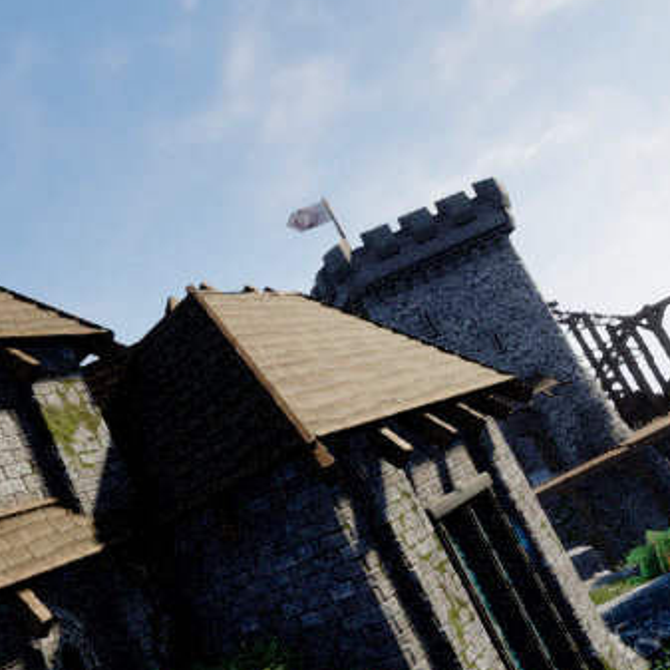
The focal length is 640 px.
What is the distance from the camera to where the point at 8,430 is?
767 cm

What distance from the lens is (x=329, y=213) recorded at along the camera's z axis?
41.5 metres

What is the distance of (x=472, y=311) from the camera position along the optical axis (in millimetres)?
39490

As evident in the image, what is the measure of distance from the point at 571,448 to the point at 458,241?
13482mm

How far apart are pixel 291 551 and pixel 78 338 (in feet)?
14.1

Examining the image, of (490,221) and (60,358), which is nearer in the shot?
(60,358)

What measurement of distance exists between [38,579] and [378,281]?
33272 mm

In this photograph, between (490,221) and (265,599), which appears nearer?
(265,599)

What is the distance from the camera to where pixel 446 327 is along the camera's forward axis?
128 feet

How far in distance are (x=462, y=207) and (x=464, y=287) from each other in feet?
15.1

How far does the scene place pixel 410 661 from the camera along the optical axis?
666cm

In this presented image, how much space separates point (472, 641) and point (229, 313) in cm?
559

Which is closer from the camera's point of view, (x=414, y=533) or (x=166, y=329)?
(x=414, y=533)

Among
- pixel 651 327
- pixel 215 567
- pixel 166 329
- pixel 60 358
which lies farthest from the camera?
pixel 651 327

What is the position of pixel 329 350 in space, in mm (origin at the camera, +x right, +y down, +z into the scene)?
(-130, 287, 9765)

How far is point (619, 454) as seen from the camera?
34797 mm

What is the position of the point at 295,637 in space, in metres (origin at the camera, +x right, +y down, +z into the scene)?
(-0.47, 3.71, 7.33)

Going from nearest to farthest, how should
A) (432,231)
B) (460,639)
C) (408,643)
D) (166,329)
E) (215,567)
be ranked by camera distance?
1. (408,643)
2. (460,639)
3. (215,567)
4. (166,329)
5. (432,231)

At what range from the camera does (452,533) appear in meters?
9.13

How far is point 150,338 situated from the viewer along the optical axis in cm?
1041

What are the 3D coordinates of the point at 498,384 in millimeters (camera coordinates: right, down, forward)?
(2798, 962, 11789)

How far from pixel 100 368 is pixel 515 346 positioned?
32.1m

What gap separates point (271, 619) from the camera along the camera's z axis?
7.51 m
